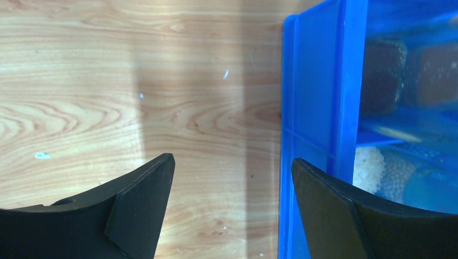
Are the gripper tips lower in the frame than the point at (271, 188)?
no
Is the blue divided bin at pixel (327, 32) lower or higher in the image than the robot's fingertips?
higher
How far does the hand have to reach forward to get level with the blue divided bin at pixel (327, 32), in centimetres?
3.6 cm
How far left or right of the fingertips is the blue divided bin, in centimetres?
right: 4.9 cm
